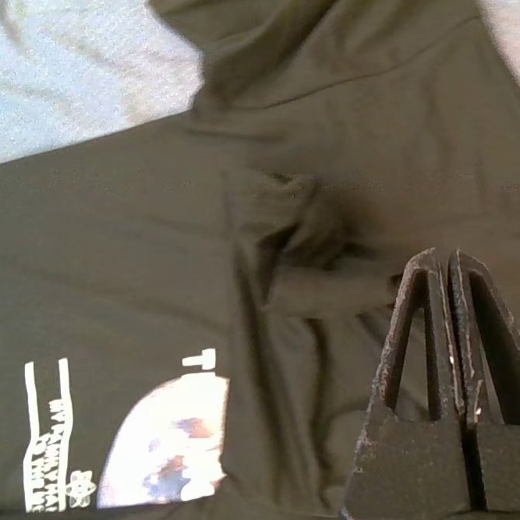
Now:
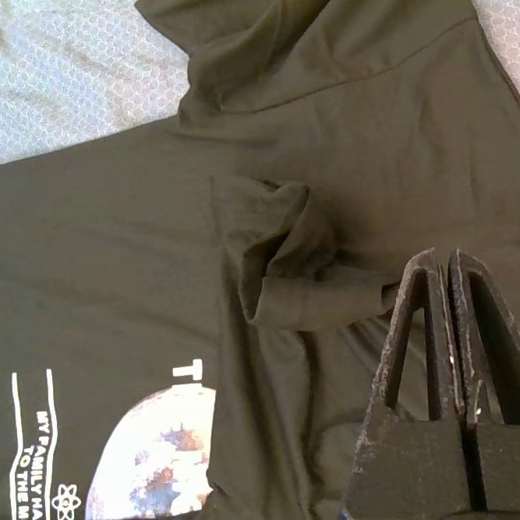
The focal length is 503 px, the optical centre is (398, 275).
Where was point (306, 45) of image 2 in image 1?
[316, 43]
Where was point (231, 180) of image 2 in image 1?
[243, 174]
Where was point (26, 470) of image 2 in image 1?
[41, 457]
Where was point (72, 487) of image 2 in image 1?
[86, 473]
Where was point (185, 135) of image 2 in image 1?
[196, 130]
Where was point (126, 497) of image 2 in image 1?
[139, 483]
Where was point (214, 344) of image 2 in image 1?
[225, 333]
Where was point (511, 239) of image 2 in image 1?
[515, 232]
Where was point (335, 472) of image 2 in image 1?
[343, 458]
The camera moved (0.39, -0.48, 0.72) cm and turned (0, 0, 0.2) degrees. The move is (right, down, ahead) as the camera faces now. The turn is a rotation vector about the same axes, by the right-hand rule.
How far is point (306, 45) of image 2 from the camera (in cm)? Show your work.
Match in image 1: (316, 43)
Lens distortion: small
Without the rotation = (316, 43) rotated by (0, 0, -0.2) degrees = (315, 43)
Parallax in x = 315 - 306 = 9 px, too small to triangulate
Depth ≈ 30.4 cm
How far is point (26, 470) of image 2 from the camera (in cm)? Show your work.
Match in image 1: (41, 457)
Lens distortion: too large to triangulate
Depth ≈ 31.2 cm
